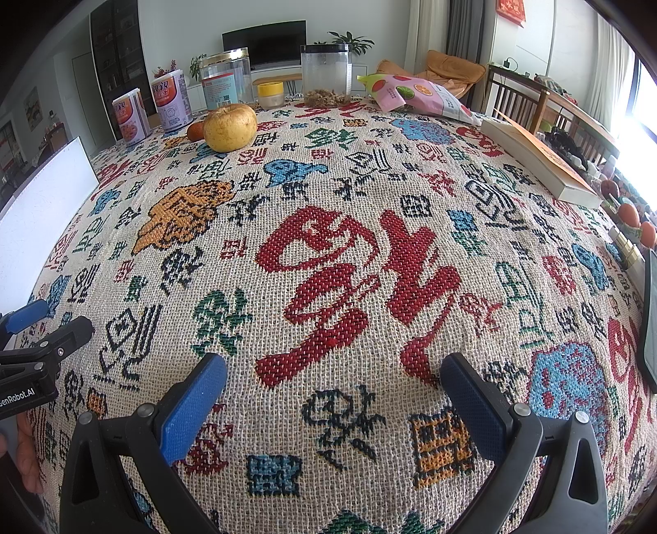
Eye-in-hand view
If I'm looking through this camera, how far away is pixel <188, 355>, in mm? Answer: 112 mm.
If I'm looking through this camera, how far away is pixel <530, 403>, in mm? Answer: 91 mm.
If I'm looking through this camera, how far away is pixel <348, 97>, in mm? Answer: 347 mm.
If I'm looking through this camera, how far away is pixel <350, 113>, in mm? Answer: 328 mm.
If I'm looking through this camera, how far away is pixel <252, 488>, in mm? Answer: 77 mm.
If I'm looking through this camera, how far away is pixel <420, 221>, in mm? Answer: 171 mm.
